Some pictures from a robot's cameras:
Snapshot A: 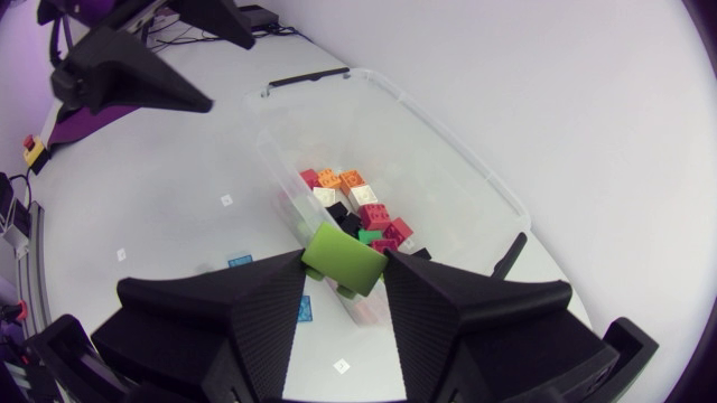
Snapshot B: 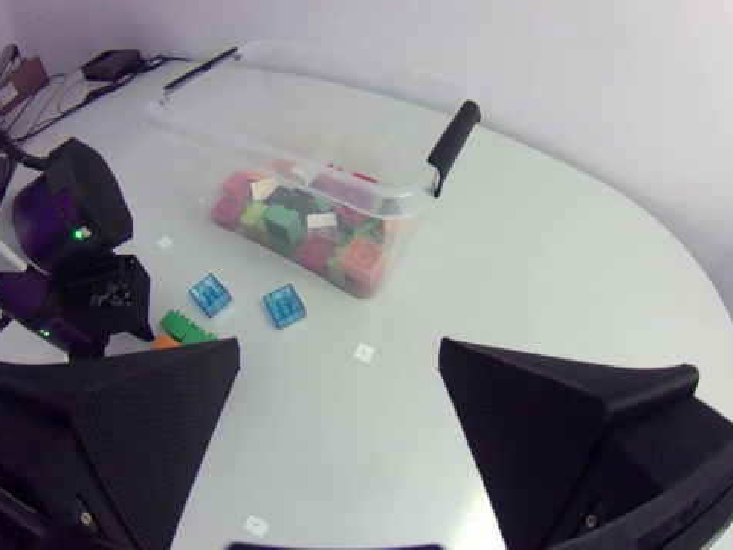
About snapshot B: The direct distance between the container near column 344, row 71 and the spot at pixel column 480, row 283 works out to 278 millimeters.
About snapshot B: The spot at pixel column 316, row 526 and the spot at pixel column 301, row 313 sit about 202 millimeters from each other.
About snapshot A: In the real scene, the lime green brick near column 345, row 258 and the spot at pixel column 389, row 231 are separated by 261 millimeters, point to point.
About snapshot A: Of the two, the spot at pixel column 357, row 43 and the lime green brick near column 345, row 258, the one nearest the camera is the lime green brick near column 345, row 258.
